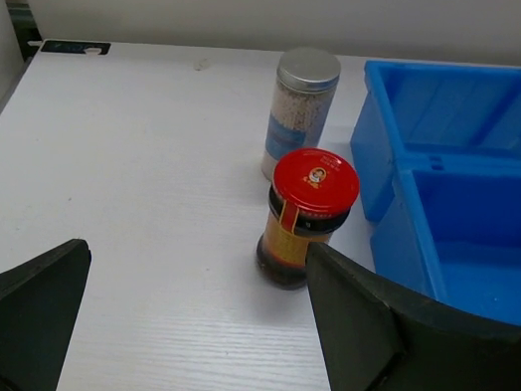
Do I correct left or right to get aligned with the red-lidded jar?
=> right
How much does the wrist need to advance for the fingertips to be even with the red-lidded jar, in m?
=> 0.107
